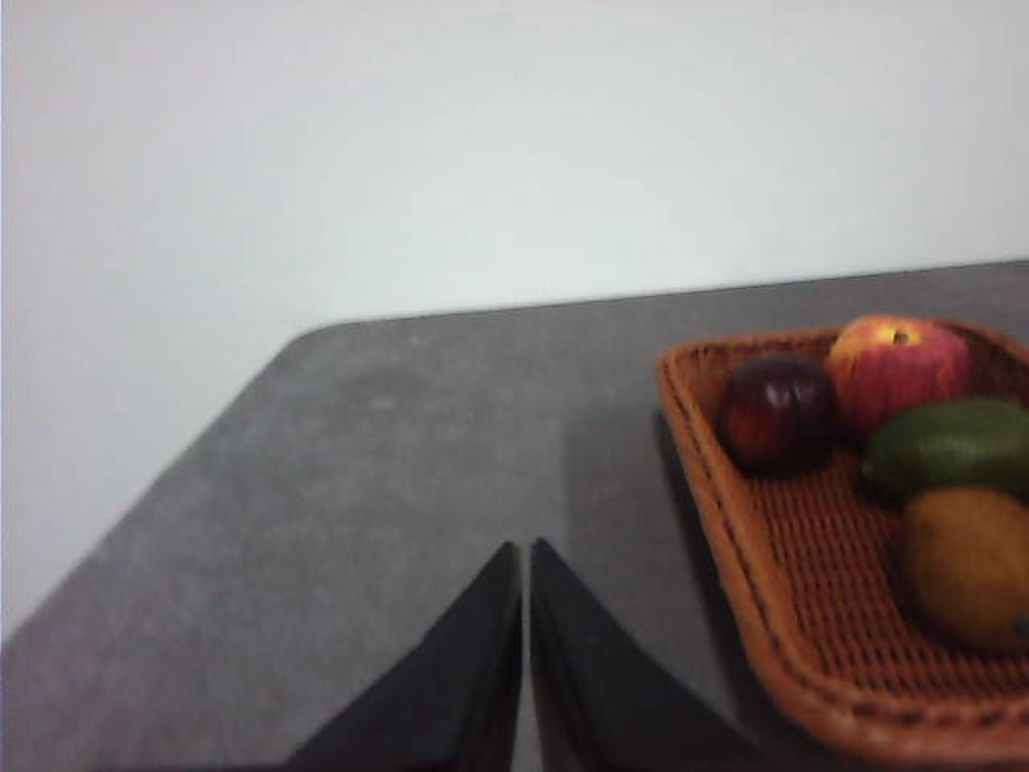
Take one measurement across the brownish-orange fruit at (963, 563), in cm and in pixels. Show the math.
Real span ≈ 6.1 cm
Edge pixels: (963, 488), (963, 642)
Apparent span = 642 - 488 = 154 px
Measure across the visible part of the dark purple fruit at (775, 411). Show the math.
Real span ≈ 6.1 cm
Edge pixels: (766, 355), (786, 469)
Apparent span = √((786 - 766)² + (469 - 355)²) = 116 px
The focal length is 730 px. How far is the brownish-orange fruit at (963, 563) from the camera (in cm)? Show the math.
Distance from the camera = focal length × real span / apparent span = 730 × 6.1 / 154 = 28.9 cm
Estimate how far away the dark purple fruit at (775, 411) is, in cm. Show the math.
Distance from the camera = focal length × real span / apparent span = 730 × 6.1 / 116 = 38.4 cm
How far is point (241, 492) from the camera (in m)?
0.463
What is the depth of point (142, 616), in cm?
36.2
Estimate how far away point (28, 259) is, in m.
0.723
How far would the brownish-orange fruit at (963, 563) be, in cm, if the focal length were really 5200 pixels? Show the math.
Distance from the camera = focal length × real span / apparent span = 5200 × 6.1 / 154 = 206.0 cm
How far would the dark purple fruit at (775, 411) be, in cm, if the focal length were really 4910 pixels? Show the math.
Distance from the camera = focal length × real span / apparent span = 4910 × 6.1 / 116 = 258.2 cm
